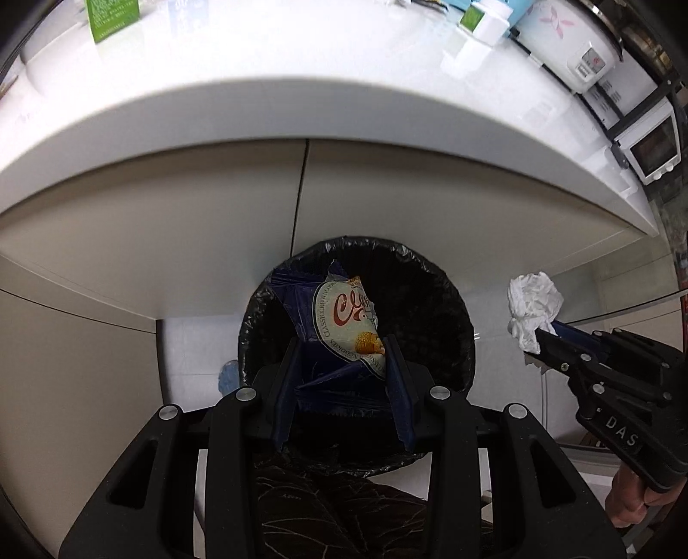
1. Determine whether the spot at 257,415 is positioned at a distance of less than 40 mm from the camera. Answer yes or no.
no
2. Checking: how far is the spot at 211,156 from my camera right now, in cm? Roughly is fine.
approx. 14 cm
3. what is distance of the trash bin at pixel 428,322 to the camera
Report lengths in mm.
approx. 359 mm
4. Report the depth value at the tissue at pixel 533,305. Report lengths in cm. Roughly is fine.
approx. 14 cm
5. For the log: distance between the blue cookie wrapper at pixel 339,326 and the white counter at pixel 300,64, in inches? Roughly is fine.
approx. 5 in
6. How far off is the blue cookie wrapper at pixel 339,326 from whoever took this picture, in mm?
approx. 109 mm
